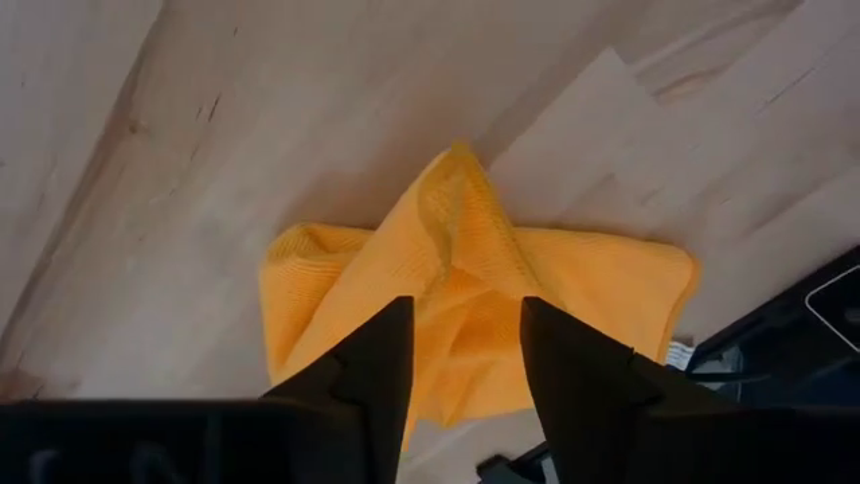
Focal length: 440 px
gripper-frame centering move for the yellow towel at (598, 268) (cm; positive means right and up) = (7.5, -3.2)
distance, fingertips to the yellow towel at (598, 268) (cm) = 13.9
